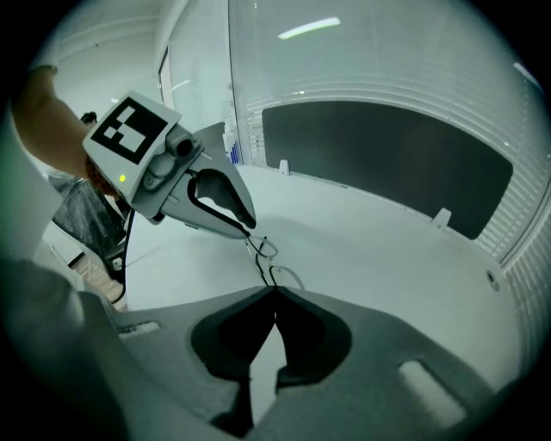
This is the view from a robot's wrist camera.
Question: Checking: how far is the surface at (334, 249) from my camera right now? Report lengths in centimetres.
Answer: 21.7 cm.

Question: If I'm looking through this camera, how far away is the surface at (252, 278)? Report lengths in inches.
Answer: Its depth is about 7.2 in.

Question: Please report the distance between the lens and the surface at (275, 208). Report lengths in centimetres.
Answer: Depth: 32.5 cm.

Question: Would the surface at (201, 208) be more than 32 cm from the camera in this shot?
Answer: Nope

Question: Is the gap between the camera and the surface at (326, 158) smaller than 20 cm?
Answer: Nope

